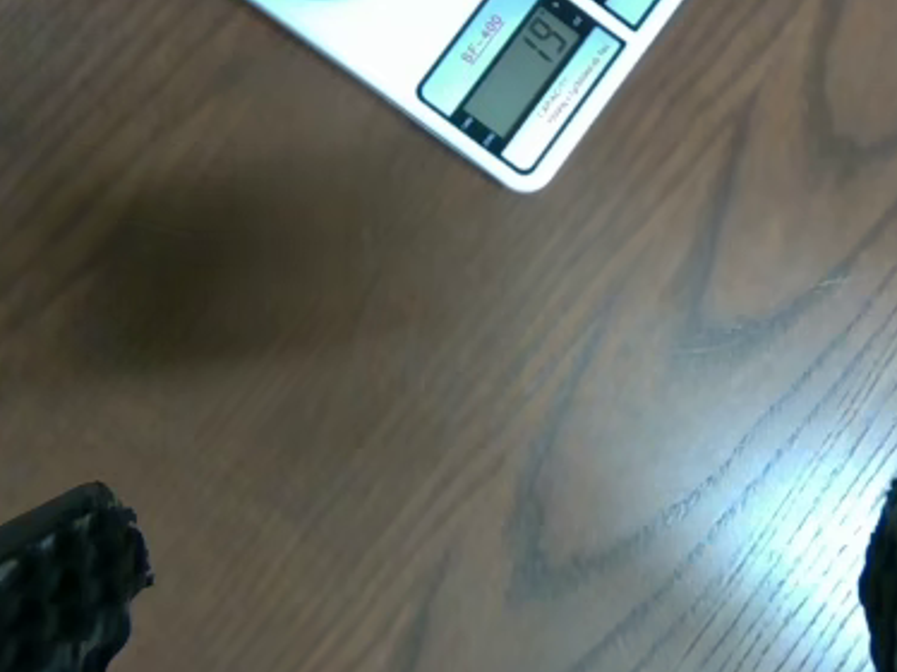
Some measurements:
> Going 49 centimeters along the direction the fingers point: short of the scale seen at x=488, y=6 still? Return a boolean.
False
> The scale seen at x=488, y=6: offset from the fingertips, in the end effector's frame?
Left: 0.8 centimeters, up: 2.9 centimeters and forward: 24.7 centimeters
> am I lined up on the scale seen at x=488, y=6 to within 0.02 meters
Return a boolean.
False
